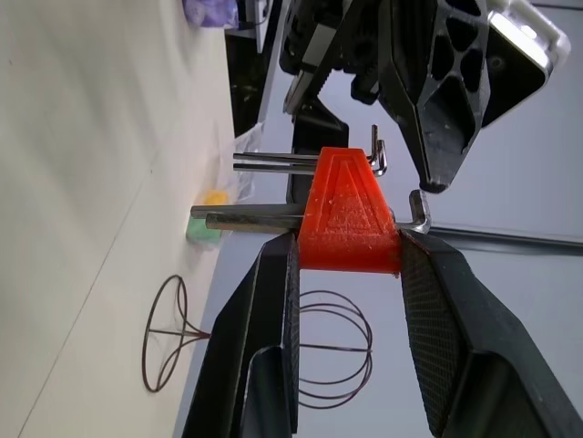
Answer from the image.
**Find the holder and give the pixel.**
(351,220)

